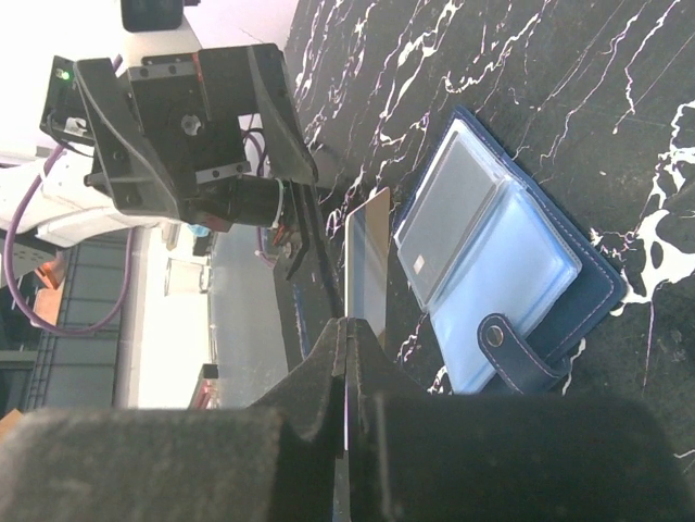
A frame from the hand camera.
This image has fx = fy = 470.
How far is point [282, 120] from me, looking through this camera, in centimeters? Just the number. 34.3
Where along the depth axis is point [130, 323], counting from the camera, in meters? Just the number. 2.460
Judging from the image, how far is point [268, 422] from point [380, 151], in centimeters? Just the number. 36.4
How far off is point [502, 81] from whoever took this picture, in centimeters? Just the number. 26.1
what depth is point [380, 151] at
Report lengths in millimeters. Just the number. 385
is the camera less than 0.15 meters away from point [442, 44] No
